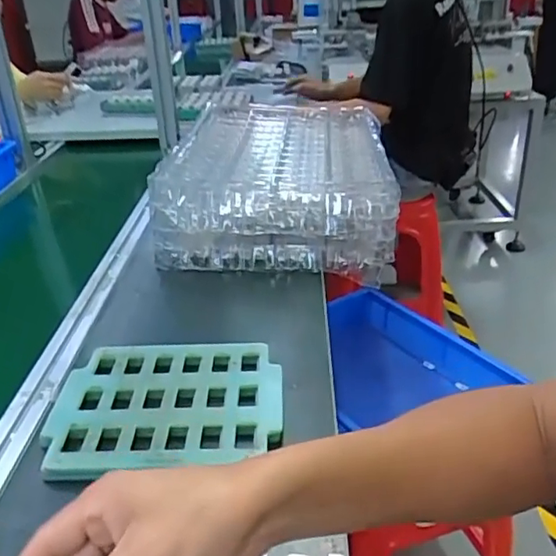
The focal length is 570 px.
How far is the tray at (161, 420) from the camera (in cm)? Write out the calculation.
Edges: (42, 427), (283, 415)
True size ≈ 24.3 cm
Apparent size = √((283 - 42)² + (427 - 415)²) = 241 px
Depth = focal length · true size / apparent size = 570 · 24.3 / 241 = 57.5 cm
